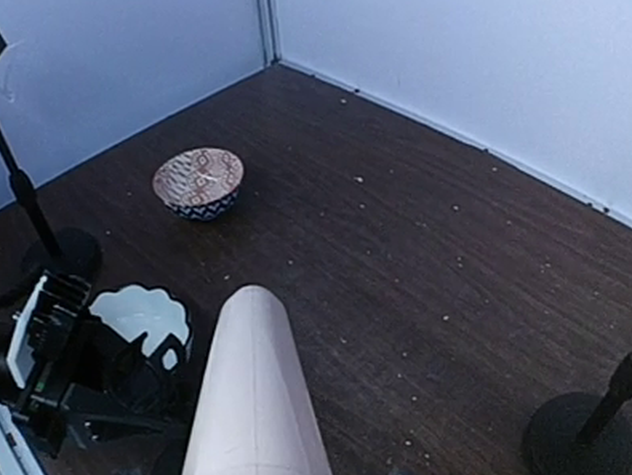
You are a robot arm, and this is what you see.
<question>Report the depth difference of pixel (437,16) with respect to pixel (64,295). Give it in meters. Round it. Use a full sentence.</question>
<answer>Along the optical axis, pixel (437,16) lies beyond pixel (64,295) by 0.48 m.</answer>
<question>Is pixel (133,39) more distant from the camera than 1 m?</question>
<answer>No.</answer>
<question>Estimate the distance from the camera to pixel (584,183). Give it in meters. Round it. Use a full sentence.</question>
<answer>In this image, the depth of pixel (584,183) is roughly 0.71 m.</answer>
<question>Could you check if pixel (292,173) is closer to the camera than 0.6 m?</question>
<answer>No.</answer>
